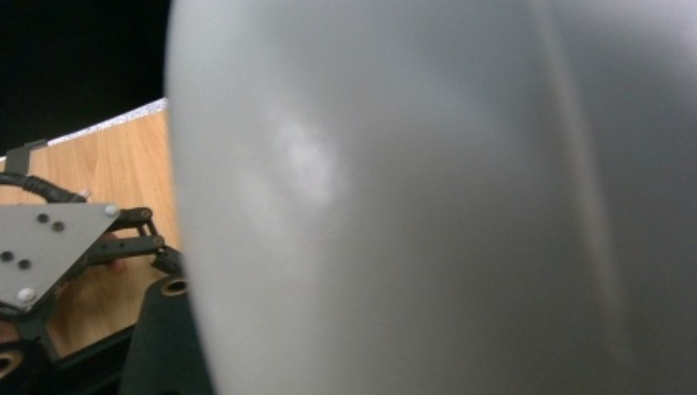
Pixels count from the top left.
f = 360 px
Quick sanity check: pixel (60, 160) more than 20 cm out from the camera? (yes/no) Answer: yes
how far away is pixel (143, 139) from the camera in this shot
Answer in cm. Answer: approximately 39.2 cm
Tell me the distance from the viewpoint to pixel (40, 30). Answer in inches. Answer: approximately 33.9 in
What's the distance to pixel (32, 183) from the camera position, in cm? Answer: approximately 19.6 cm
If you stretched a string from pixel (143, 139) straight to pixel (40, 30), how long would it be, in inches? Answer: approximately 30.6 in
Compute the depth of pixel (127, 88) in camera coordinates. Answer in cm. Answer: approximately 106.3 cm
